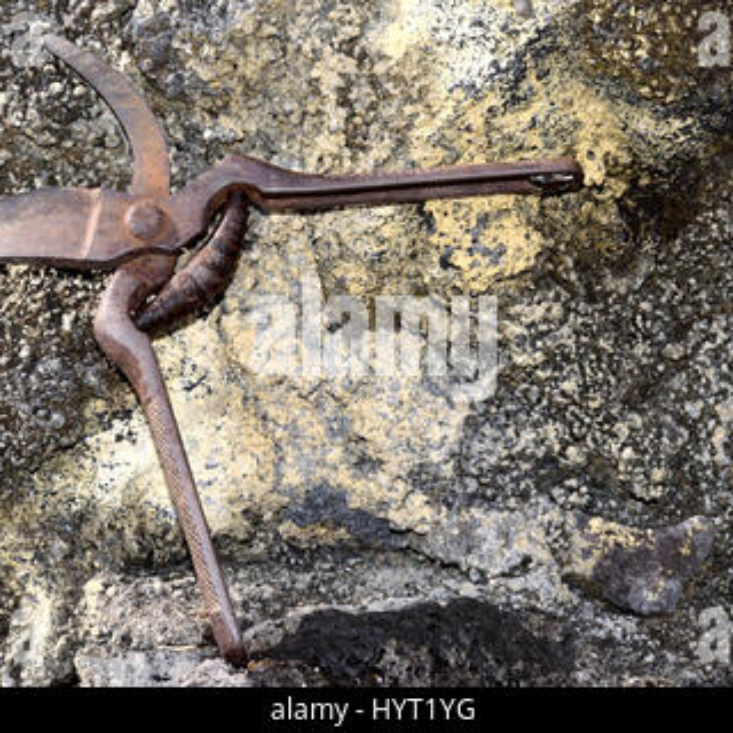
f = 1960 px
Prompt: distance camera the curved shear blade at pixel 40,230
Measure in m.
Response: Roughly 0.628 meters from the viewpoint.

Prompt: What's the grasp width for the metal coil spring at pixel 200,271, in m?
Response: About 0.014 meters across.

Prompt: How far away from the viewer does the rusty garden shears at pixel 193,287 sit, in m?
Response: Looks like 0.633 meters.

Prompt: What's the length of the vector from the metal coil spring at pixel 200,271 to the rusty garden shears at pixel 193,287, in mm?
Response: 6 millimeters or so.

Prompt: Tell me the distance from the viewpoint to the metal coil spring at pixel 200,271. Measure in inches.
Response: 24.9 inches, roughly.

